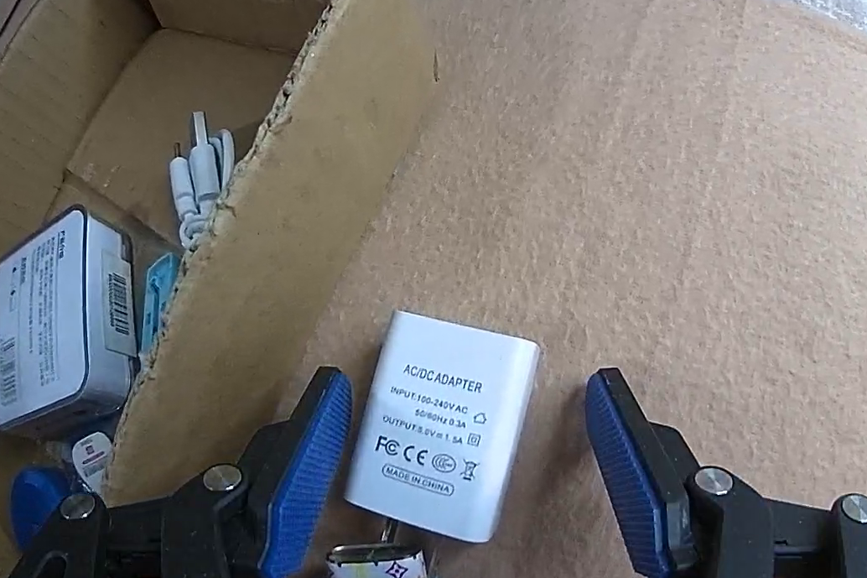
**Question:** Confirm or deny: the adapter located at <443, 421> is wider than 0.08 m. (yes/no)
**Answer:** no

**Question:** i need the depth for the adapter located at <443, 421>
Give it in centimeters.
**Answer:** The depth is 11 cm.

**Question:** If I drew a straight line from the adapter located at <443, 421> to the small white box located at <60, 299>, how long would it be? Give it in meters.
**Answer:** 0.13 m

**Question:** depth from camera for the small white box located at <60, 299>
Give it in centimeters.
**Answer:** I'd estimate 13 cm.

